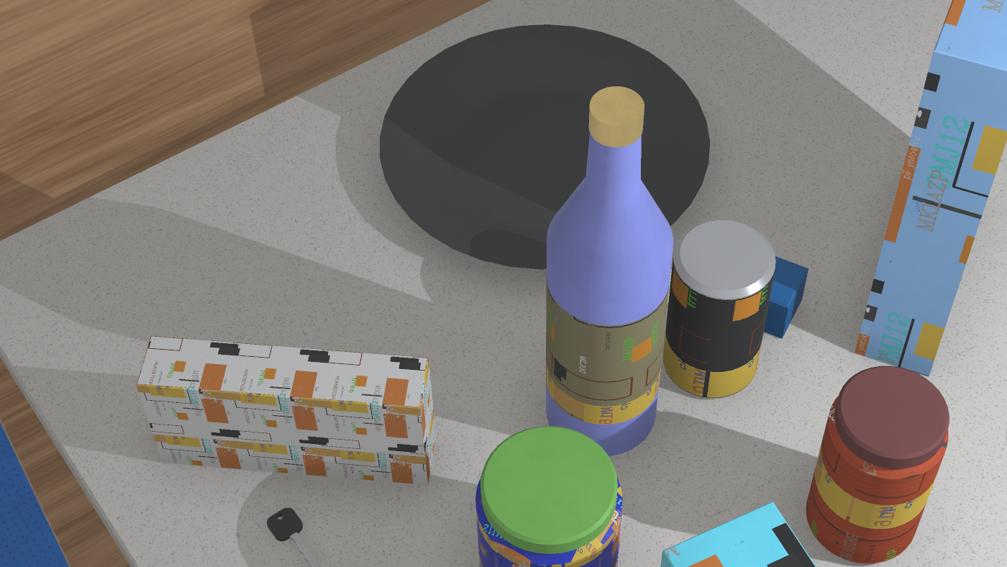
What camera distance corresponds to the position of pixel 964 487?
1.095m

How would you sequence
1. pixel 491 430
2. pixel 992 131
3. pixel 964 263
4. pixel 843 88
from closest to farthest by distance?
pixel 992 131
pixel 964 263
pixel 491 430
pixel 843 88

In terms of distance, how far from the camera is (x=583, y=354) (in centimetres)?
102.5

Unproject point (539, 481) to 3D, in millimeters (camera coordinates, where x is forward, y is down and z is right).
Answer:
(989, 118, 21)

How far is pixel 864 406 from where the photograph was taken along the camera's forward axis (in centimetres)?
98.0

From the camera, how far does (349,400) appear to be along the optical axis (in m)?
1.033

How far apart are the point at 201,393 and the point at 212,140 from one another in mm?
316

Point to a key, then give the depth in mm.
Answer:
[290,531], 1080 mm

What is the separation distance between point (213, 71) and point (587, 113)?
296 mm

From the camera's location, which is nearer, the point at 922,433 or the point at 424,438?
the point at 922,433

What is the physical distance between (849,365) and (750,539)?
258mm

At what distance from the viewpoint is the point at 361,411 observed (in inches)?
40.91

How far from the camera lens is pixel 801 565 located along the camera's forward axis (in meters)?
0.925

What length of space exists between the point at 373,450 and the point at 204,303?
206 mm

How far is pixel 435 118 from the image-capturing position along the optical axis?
1294mm

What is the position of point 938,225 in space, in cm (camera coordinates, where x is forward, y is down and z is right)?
(103.2, -3.6, 27.2)

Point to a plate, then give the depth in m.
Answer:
(527, 136), 1.289 m

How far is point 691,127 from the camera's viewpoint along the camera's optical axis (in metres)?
1.270

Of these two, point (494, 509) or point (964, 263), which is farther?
point (964, 263)
